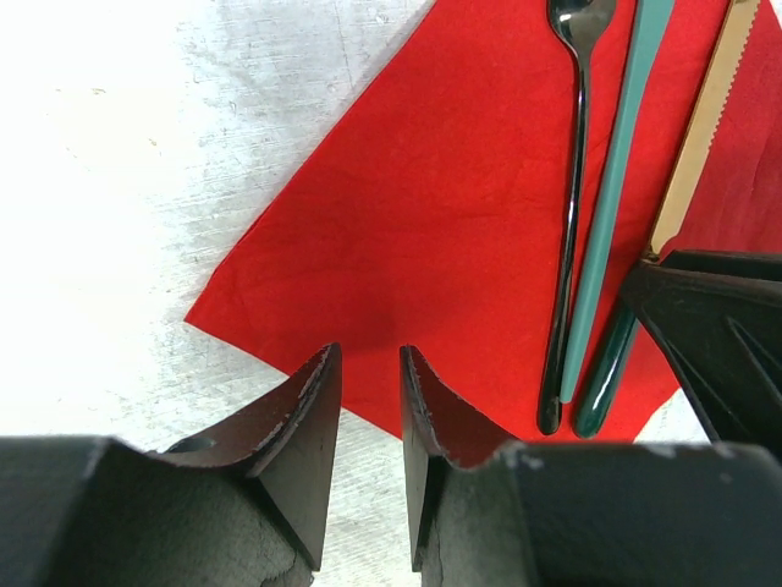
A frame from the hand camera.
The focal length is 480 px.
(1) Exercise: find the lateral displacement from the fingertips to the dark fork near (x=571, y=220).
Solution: Right 6.9cm.
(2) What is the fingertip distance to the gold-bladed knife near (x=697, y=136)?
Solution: Around 14.0cm.
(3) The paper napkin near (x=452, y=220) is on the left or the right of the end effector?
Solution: Right.
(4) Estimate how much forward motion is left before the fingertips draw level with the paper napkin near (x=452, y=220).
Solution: Around 3.9cm.
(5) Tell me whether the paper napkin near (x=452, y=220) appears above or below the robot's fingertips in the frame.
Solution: Above.
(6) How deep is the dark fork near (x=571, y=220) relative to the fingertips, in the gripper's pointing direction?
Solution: Around 4.8cm.
